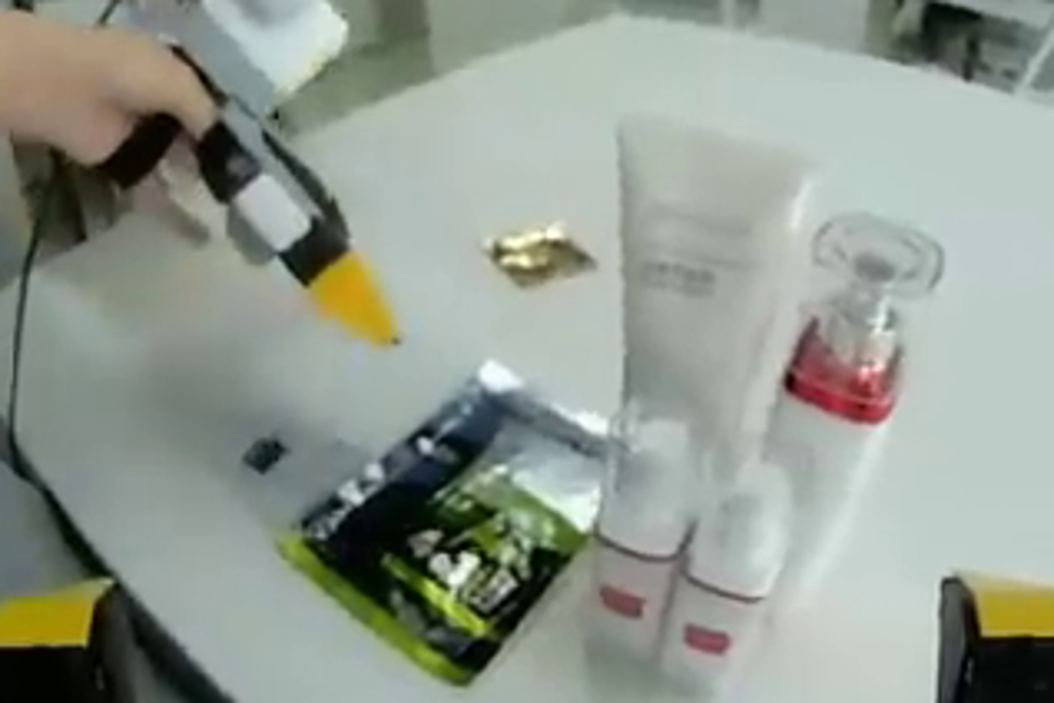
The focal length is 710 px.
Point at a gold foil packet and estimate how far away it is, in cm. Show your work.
Position in the image: (541, 256)
Endpoints: (494, 266), (581, 247)
Size in pixels = √((581 − 494)² + (266 − 247)²) = 89 px
Actual size ≈ 6.6 cm
Distance = focal length × actual size ÷ size in pixels = 710 × 6.6 ÷ 89 = 52.7 cm
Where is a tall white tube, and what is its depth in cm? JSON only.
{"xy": [704, 280], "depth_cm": 21.3}
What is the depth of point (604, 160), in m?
0.65
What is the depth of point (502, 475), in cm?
32.7
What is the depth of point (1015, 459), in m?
0.31
